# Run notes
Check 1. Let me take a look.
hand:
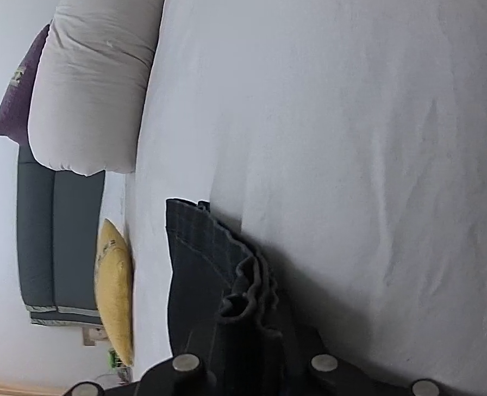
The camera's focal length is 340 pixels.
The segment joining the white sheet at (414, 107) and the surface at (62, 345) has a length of 2457 mm.
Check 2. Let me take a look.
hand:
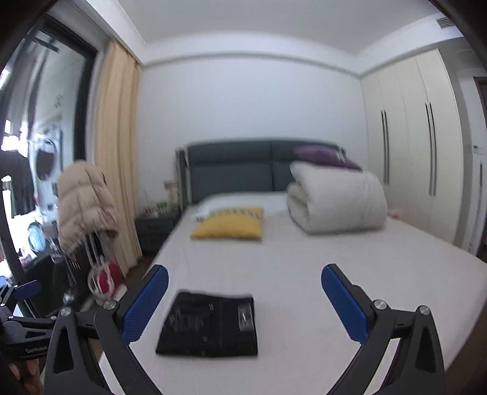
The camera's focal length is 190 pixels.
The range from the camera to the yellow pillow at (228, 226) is 1068 mm.
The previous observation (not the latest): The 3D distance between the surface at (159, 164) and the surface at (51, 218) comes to 1608 mm.
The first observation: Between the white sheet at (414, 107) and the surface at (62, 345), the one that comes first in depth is the white sheet at (414, 107).
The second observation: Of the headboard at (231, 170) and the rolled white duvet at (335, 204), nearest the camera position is the rolled white duvet.
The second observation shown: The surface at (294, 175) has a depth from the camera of 1390 mm.
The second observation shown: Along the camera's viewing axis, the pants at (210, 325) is 411 mm out.
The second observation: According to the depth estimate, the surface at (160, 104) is 1767 mm from the camera.
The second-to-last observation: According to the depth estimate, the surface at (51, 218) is 1775 mm from the camera.
